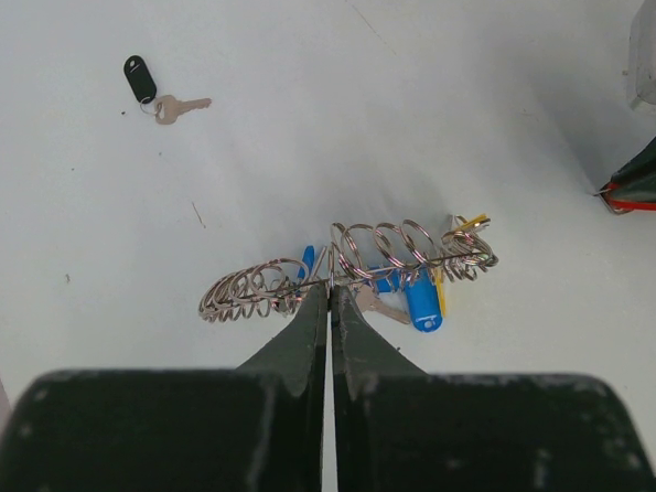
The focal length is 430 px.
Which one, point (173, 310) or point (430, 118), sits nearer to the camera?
point (430, 118)

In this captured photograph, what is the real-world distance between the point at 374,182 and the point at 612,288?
182 mm

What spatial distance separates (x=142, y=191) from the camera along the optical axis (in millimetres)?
376

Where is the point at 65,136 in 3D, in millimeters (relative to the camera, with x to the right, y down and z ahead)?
(-243, -101, 399)

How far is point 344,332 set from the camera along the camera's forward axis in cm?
10.0

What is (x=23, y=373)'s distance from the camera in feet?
1.28

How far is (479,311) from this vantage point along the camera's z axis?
0.31 meters

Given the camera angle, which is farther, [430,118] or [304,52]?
[304,52]

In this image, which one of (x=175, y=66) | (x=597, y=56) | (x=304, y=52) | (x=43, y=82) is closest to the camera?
(x=597, y=56)

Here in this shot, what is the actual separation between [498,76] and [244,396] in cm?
34.0

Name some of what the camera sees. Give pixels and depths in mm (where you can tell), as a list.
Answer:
- black-headed key (143, 79): 381 mm
- keyring (353, 266)

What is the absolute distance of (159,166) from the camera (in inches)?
14.73

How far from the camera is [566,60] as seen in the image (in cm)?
30.5

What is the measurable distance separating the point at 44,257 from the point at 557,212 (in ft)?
1.42

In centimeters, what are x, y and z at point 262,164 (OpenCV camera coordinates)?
(-5.3, -6.6, 35.3)

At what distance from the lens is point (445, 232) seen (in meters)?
0.32

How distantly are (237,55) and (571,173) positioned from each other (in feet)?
0.92

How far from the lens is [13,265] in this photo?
40.1cm
